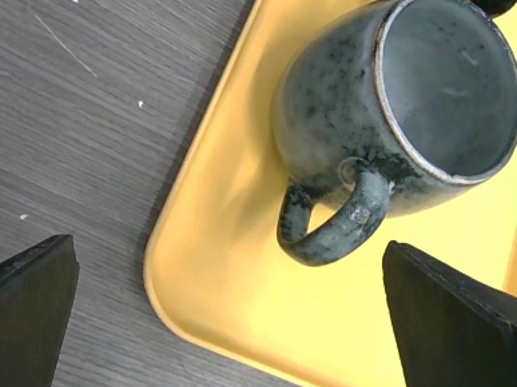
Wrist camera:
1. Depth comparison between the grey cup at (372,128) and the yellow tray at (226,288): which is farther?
yellow tray
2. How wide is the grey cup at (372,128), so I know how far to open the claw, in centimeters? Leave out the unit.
10.6
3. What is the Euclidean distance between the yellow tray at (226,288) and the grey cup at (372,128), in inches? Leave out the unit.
4.1
